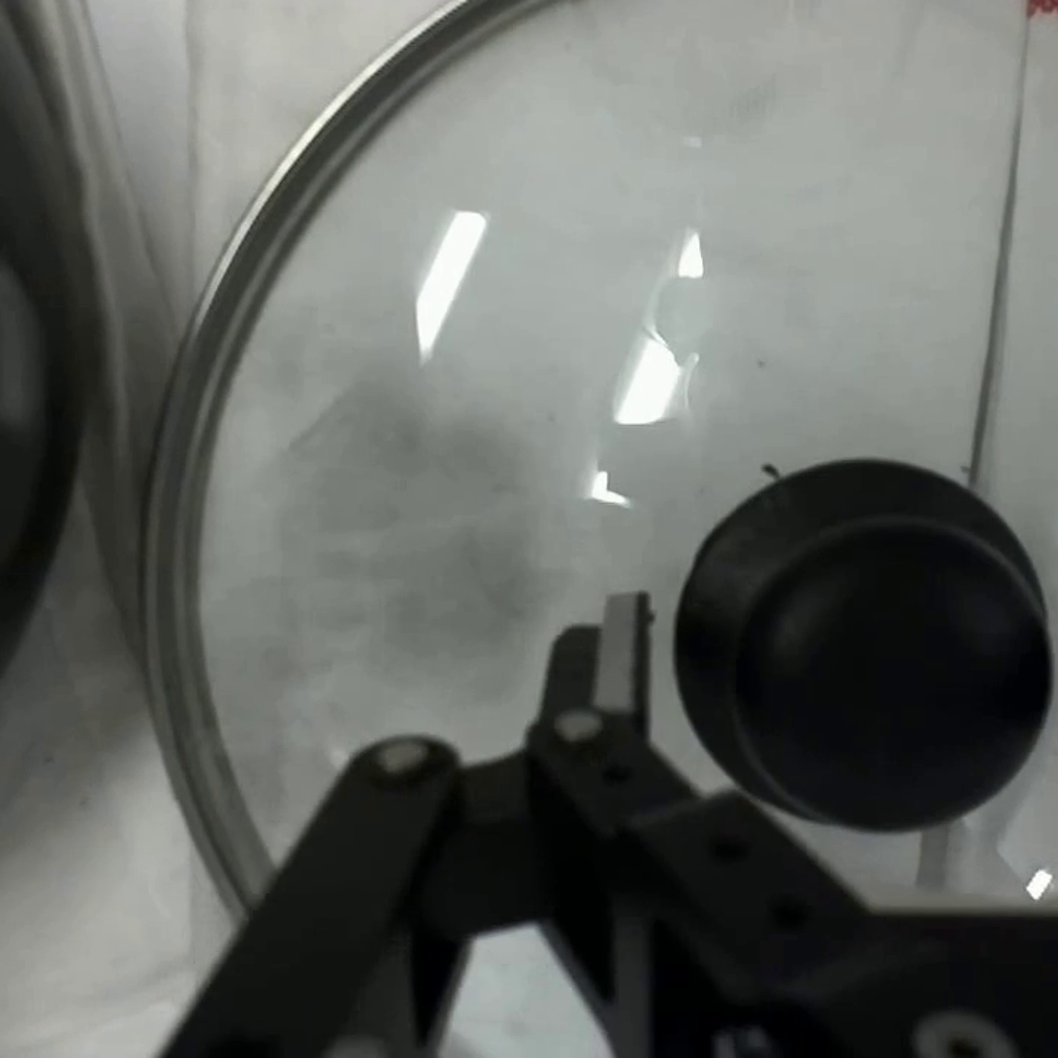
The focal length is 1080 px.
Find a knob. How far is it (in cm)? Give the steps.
Pixel: (888, 676)
Opposite edges: (675, 645), (1049, 645)
Span in pixels = 1049 - 675 = 374 px
Real span ~ 5.7 cm
Depth = focal length * real span / span in pixels = 1080 * 5.7 / 374 = 16.5 cm
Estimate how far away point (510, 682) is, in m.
0.210
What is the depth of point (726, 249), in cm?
20.0
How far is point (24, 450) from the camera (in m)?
0.175
